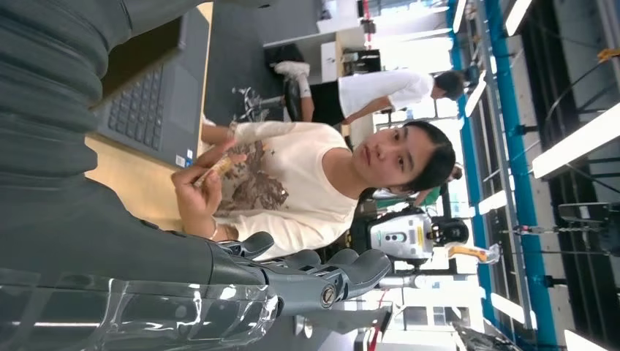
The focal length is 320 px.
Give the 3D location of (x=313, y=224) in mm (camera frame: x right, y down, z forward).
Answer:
(10, 117, 822)

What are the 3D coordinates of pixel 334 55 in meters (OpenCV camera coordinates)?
(0.217, -1.076, 2.716)

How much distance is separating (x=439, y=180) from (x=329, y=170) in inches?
11.24

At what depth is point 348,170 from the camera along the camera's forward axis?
33.47 inches

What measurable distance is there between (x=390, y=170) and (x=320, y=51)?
2299 mm

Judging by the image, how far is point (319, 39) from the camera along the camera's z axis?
279.1 centimetres

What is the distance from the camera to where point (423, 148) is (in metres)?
0.78

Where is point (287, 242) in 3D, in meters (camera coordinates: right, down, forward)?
(-0.055, 0.158, 0.796)

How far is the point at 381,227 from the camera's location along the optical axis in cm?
196.4

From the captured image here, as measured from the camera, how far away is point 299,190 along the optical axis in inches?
34.34

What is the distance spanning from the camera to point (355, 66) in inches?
113.92

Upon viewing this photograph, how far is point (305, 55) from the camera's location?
2812 millimetres

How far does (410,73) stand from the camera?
2.31 metres

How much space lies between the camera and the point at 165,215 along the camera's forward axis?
0.52 metres

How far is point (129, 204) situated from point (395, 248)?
69.02 inches
